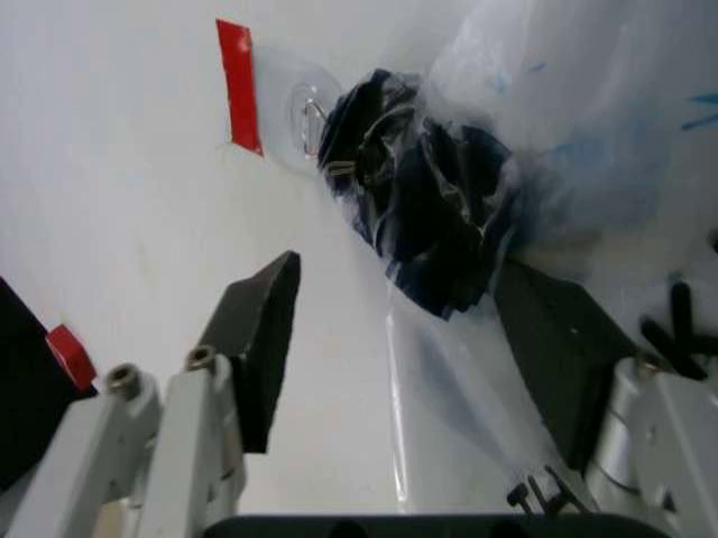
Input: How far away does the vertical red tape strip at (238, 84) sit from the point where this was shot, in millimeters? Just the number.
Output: 197
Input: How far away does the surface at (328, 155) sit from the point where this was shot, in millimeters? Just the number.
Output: 149
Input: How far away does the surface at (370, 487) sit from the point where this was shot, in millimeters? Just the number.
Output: 285
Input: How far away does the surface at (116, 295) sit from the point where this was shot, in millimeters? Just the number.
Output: 481
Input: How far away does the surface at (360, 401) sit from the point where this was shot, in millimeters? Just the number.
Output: 247
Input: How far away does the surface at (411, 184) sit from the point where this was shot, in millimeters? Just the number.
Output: 114
